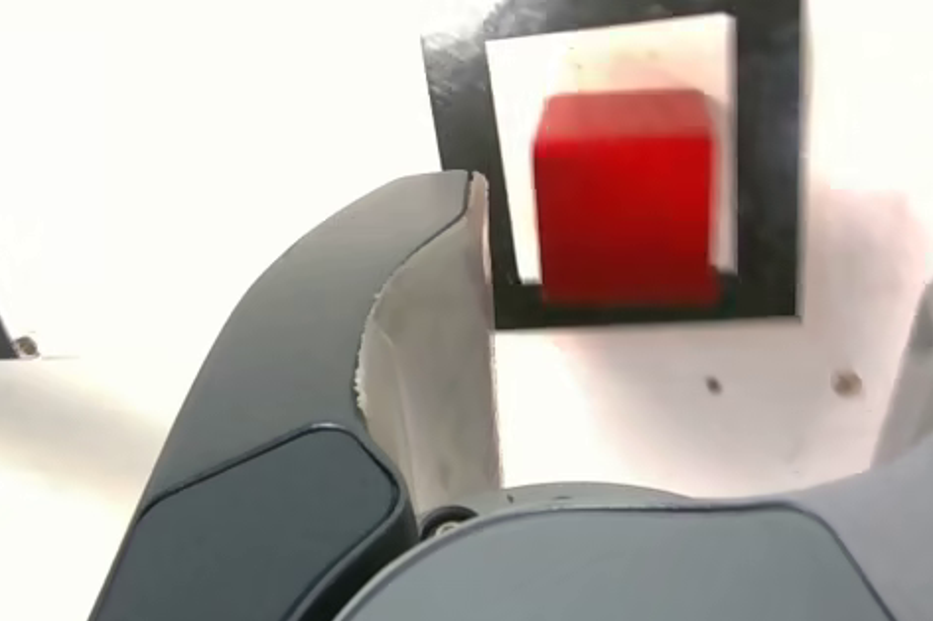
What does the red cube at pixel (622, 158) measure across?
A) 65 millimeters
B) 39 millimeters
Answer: B) 39 millimeters
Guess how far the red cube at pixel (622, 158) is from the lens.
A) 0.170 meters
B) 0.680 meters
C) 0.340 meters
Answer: A) 0.170 meters
